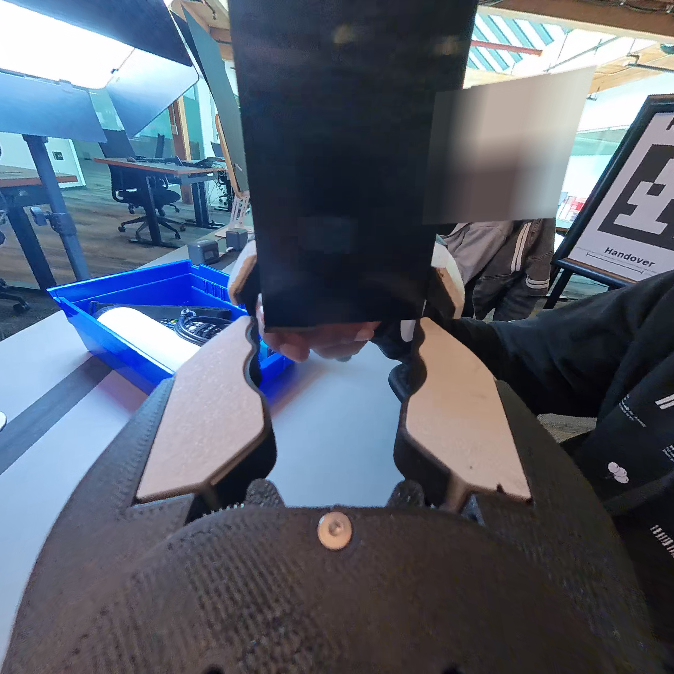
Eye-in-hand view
How far apart are the point at x=19, y=561 and the point at x=59, y=571 in real space, point to point? Reply in plain English. -> The vector from the point at x=19, y=561 to the point at x=59, y=571 has a length of 30.2 centimeters.
What's the length of the vector from the point at x=87, y=196 to the point at x=642, y=455? Reply in plain English. -> Measured in 3D, the distance from the point at x=87, y=196 to the point at x=642, y=455 is 652.9 centimeters.
Which has more distance from the camera: the point at x=437, y=364 or the point at x=87, y=196? Reply in plain English. -> Of the point at x=87, y=196 and the point at x=437, y=364, the more distant from the viewpoint is the point at x=87, y=196.
The point at x=642, y=455 is how far from the camera? Reply in plain English. -> In this image, the depth of the point at x=642, y=455 is roughly 26.8 centimeters.
I'd like the distance from the camera to the point at x=19, y=561. Reply in plain English. -> The picture puts the point at x=19, y=561 at a depth of 22.3 centimeters.
Taking depth into account, what's the distance between the point at x=669, y=153 and the point at x=437, y=364? Reply in plain English. -> The segment joining the point at x=669, y=153 and the point at x=437, y=364 has a length of 75.0 centimeters.
